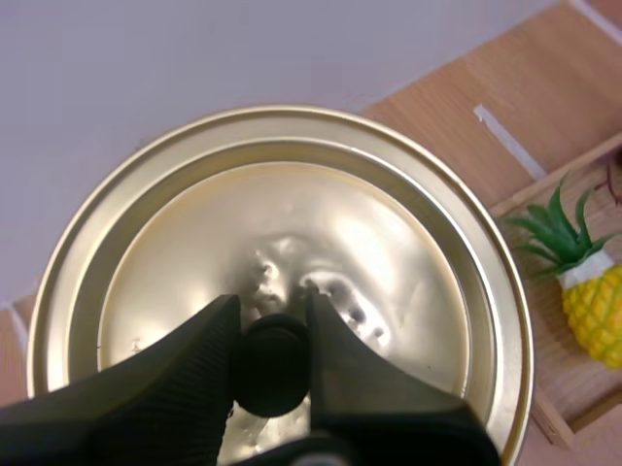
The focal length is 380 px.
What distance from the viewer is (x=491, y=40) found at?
380mm

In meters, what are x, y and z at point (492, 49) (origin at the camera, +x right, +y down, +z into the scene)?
(0.175, -0.184, 0.376)

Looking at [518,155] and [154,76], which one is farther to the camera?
[154,76]

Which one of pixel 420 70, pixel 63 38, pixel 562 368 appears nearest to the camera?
pixel 562 368

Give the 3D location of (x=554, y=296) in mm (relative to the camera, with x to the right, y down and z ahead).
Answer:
(181, 49, 286)

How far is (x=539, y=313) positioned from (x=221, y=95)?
1.143ft

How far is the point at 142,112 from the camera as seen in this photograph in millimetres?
385

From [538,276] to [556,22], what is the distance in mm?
272

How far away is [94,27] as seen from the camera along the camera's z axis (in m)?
0.43

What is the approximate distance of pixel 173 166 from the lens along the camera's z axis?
6.01 inches

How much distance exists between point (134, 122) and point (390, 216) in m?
0.33

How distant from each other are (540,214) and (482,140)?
10.2 centimetres

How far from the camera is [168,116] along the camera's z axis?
38.1 cm

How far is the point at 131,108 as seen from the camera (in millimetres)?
388

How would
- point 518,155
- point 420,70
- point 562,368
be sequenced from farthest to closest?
point 420,70 → point 518,155 → point 562,368

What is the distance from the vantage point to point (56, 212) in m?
0.35

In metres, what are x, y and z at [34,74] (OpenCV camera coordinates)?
(-0.308, -0.172, 0.407)

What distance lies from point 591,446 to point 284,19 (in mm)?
459

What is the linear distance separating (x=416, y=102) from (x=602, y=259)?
0.21 metres

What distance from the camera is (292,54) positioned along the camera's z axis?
1.266 feet

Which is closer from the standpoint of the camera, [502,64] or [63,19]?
[502,64]

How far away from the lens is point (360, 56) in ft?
1.23

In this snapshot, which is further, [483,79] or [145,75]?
[145,75]
